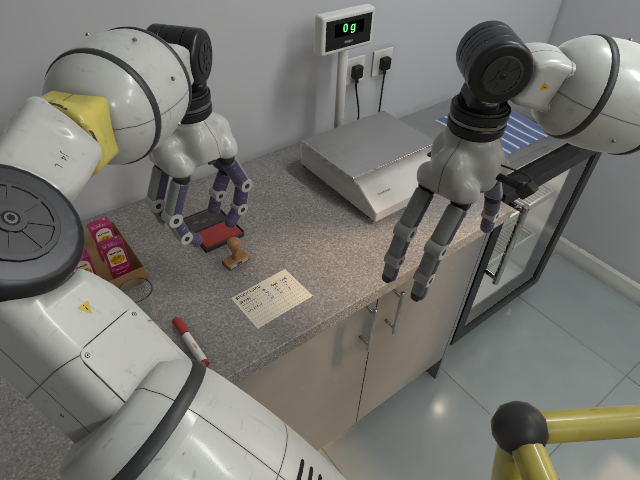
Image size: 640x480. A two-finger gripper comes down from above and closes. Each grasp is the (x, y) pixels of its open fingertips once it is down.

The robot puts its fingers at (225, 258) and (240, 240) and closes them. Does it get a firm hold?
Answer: Yes

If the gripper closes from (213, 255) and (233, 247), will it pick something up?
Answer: No

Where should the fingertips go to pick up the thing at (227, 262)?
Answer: [[224, 253], [243, 244]]

